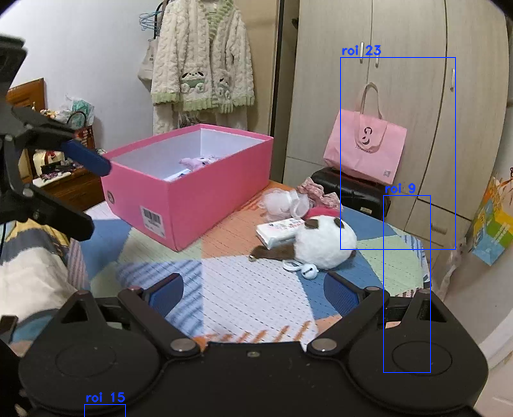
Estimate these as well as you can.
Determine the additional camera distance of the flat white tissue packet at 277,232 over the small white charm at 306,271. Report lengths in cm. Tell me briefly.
Estimated 4.7 centimetres.

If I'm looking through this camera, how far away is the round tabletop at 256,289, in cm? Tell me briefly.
28.7 centimetres, roughly.

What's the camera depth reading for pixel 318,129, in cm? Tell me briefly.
Roughly 106.2 centimetres from the viewpoint.

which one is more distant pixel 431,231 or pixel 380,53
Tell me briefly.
Probably pixel 431,231.

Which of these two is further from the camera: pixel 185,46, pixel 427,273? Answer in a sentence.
Pixel 185,46 is deeper.

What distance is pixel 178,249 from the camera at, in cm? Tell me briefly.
Looks like 33.0 centimetres.

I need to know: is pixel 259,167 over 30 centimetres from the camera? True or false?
True.

